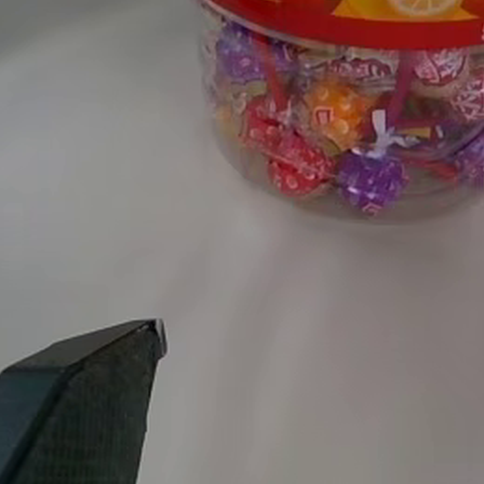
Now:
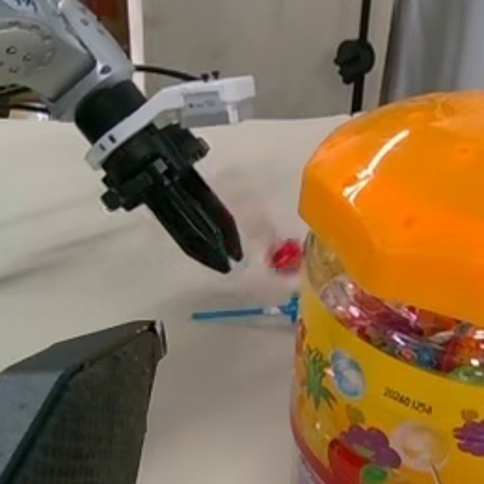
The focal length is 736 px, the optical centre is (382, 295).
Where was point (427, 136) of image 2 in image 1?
out of view
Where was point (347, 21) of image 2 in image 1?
out of view
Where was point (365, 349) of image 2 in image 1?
out of view
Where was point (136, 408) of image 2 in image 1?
on the gripper
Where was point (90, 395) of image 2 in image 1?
on the gripper
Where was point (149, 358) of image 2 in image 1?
on the gripper
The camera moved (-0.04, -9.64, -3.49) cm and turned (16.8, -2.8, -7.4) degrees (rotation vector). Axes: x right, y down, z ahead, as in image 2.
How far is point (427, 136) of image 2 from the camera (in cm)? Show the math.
Match in image 1: out of view, so can't triangulate
Estimated depth ≈ 25.5 cm
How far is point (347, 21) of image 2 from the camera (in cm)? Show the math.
Match in image 1: out of view, so can't triangulate
Estimated depth ≈ 115.4 cm
